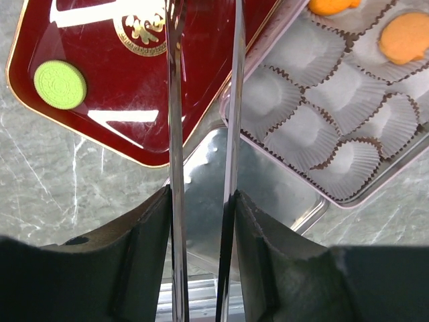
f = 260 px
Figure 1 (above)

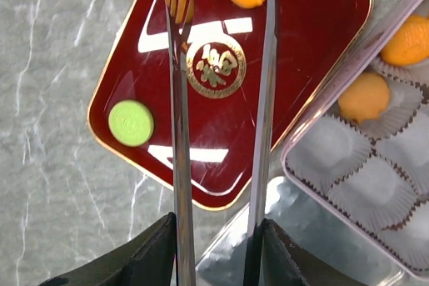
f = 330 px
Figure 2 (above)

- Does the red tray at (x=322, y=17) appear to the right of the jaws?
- yes
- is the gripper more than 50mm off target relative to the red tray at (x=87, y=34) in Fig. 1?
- yes
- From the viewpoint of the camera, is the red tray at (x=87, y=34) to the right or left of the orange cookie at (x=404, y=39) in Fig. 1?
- left
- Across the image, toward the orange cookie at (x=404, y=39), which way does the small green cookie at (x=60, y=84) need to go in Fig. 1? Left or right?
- right
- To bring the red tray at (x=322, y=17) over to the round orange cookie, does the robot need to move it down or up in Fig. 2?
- down
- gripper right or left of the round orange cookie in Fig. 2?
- left
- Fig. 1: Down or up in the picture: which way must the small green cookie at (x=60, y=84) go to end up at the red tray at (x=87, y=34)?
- up
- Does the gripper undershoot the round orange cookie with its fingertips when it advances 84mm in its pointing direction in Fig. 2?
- yes
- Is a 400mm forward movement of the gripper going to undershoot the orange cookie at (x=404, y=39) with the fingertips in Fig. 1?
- no
